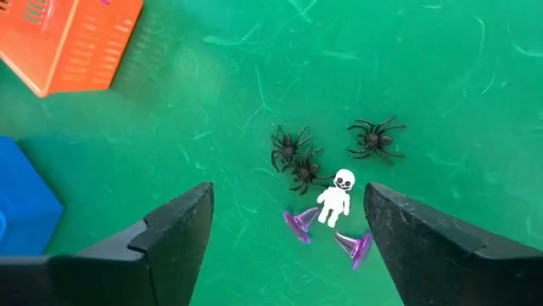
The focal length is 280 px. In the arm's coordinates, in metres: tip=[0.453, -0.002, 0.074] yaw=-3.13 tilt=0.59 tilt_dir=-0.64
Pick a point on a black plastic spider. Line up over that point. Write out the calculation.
Black plastic spider: at (376, 140)
Spot straight below the gripper: (337, 181)
Offset right in the picture ≈ 0.021 m
Offset up in the picture ≈ 0.025 m
Picture right, in the arm's axes = (cos(yaw), sin(yaw)) = (cos(-3.13), sin(-3.13)) = (-1.000, -0.012)
Picture up, in the arm's axes = (-sin(yaw), cos(yaw)) = (0.012, -1.000)
Move = offset right × picture right + offset up × picture up = 0.021 × (-1.000, -0.012) + 0.025 × (0.012, -1.000) = (-0.021, -0.025) m
New position = tip + move = (0.453, -0.002) + (-0.021, -0.025) = (0.432, -0.027) m
Distance to move = √((-0.021)² + (-0.025)²) = 0.033 m
Already lined up (within 0.02 m)? 0.033 ≥ 0.02, so no
